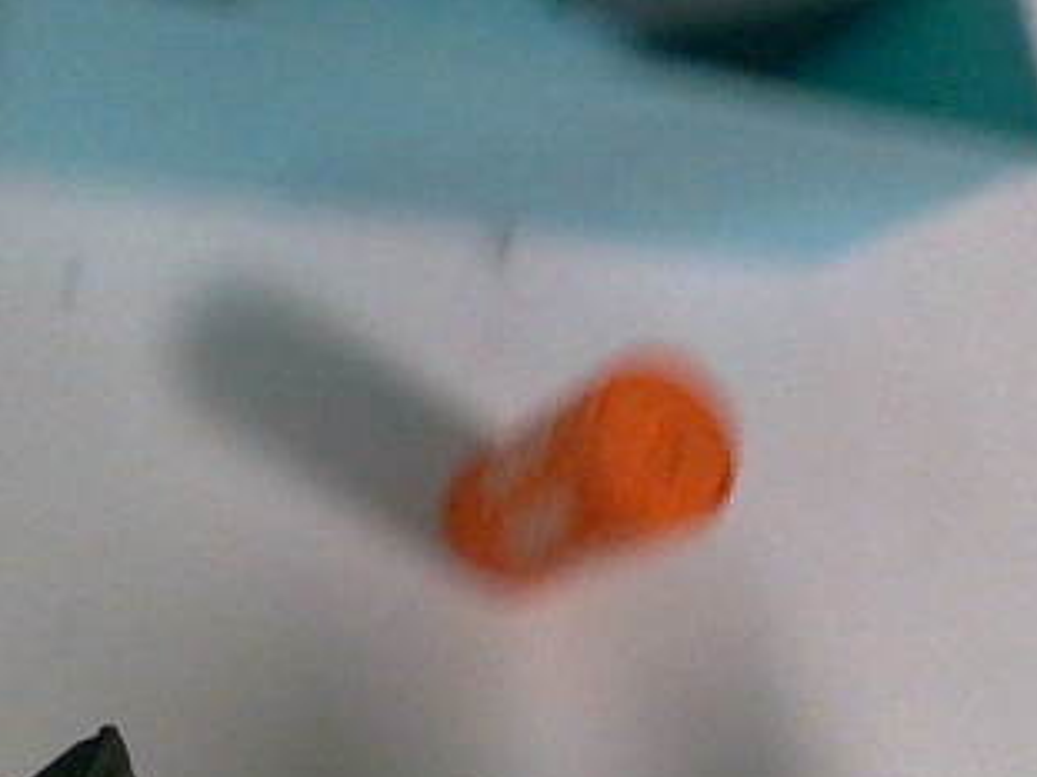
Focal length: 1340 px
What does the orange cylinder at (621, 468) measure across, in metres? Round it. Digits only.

0.04

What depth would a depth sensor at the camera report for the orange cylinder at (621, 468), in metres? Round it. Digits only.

0.30

